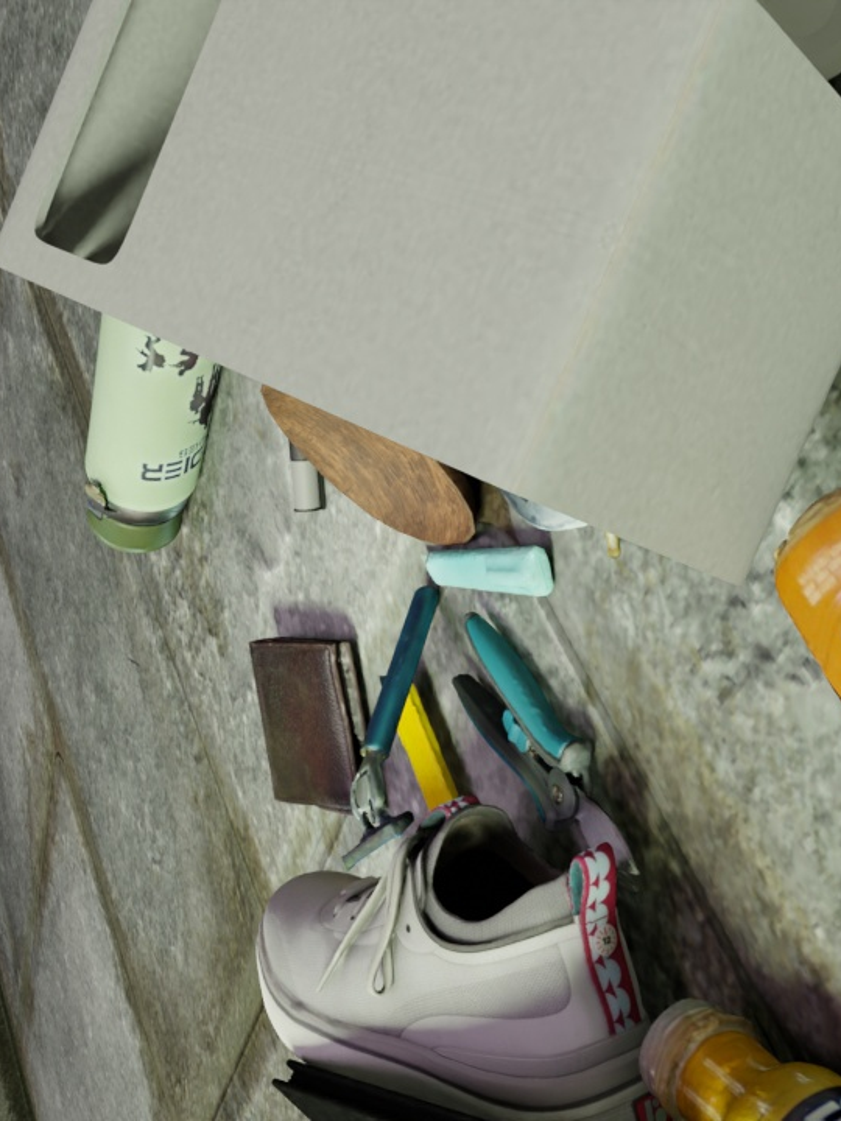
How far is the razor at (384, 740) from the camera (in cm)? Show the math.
Edge pixels: (417, 588), (382, 845)
Real size across the view ≈ 11.4 cm
Size in the image = √((417 - 382)² + (845 - 588)²) = 259 px
Focal length ≈ 1430 px
Depth = focal length · real size / size in the image = 1430 · 11.4 / 259 = 62.9 cm
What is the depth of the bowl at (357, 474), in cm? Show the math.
Edge pixels: (266, 407), (478, 502)
Real size across the view ≈ 10.2 cm
Size in the image = √((478 - 266)² + (502 - 407)²) = 232 px
Depth = focal length · real size / size in the image = 1430 · 10.2 / 232 = 62.9 cm
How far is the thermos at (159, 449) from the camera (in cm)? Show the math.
Edge pixels: (160, 338), (134, 552)
Real size across the view ≈ 13.9 cm
Size in the image = √((160 - 134)² + (552 - 338)²) = 216 px
Depth = focal length · real size / size in the image = 1430 · 13.9 / 216 = 92.0 cm
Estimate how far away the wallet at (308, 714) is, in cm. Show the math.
Edge pixels: (300, 637), (329, 810)
Real size across the view ≈ 10.1 cm
Size in the image = √((329 - 300)² + (810 - 637)²) = 175 px
Depth = focal length · real size / size in the image = 1430 · 10.1 / 175 = 82.5 cm
